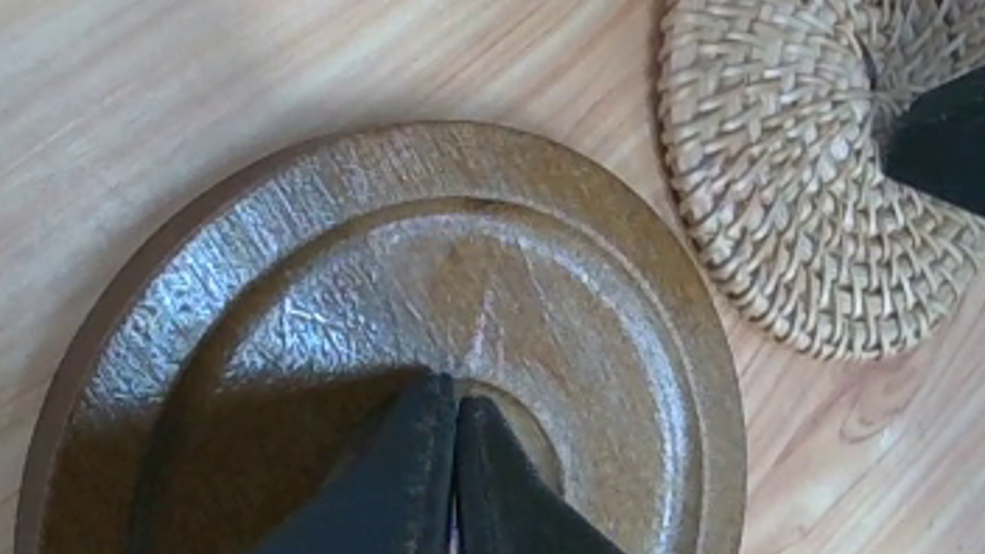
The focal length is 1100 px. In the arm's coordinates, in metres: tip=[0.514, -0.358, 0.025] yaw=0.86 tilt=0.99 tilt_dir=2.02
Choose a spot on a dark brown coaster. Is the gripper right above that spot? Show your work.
Dark brown coaster: at (356, 272)
Spot straight below the gripper: (423, 397)
Error right in the image ≈ -0.015 m
Error up in the image ≈ 0.017 m
Image right, in the arm's axes = (cos(yaw), sin(yaw)) = (cos(0.86), sin(0.86)) = (0.652, 0.758)
Image up, in the arm's axes = (-sin(yaw), cos(yaw)) = (-0.758, 0.652)
Move = error right * image right + error up * image up = -0.015 * (0.652, 0.758) + 0.017 * (-0.758, 0.652) = (-0.023, 0.000) m
Target = tip + move = (0.514, -0.358) + (-0.023, 0.000) = (0.491, -0.358) m
Length of the move = sqrt((-0.023)^2 + 0.000^2) = 0.023 m
Lined up (within 0.02 m)? 0.023 >= 0.02, so no
